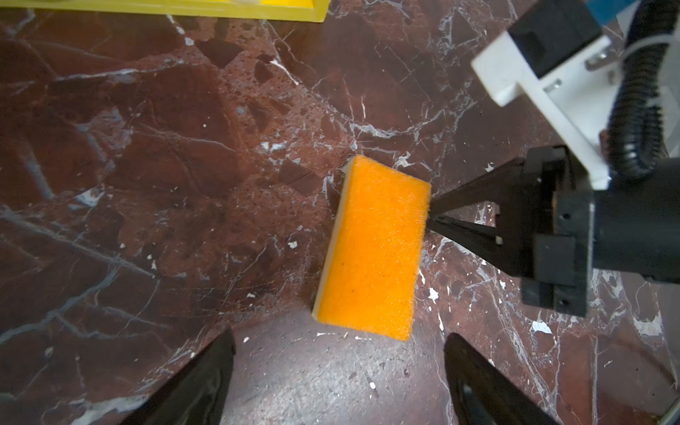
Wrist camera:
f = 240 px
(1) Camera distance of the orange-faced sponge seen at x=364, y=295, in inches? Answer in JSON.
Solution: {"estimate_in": 6.4}
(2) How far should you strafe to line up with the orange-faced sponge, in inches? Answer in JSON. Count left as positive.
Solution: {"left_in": -0.8}
